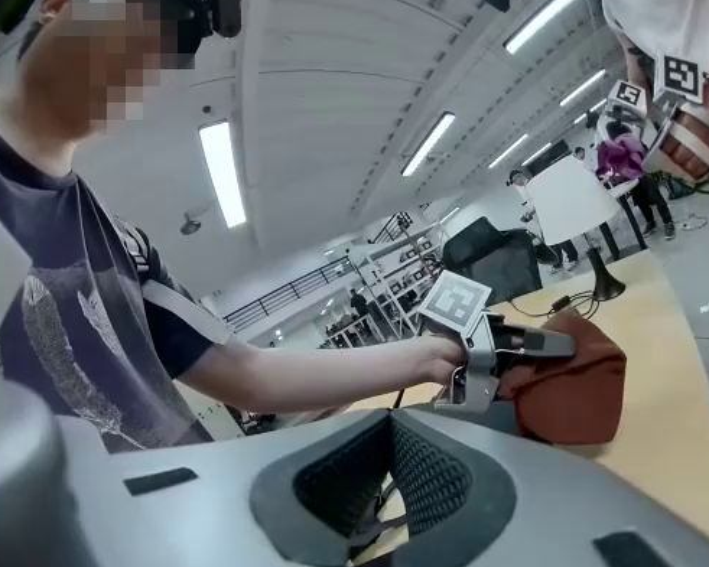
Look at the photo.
Find the distance between the cloth seen at [578, 383] and the camera. Measure in meters.
Answer: Approximately 0.14 m.
Find the distance between the spot at [289, 325] and the camera. Measure in meters.
Answer: Approximately 4.03 m.
Find the distance between the spot at [467, 192] and the camera. Measure in meters.
Answer: Approximately 4.87 m.
Find the distance between the spot at [547, 370] and the camera. Measure in meters.
Answer: Approximately 0.17 m.
Find the distance between the spot at [264, 132] and the camera. Measure in meters.
Answer: Approximately 1.84 m.
Find the distance between the spot at [370, 108] and the camera. Measure in meters.
Answer: Approximately 2.15 m.
For my depth test, please say which of the spot at [483, 273] and the spot at [249, 332] is the farther object.
Answer: The spot at [249, 332].
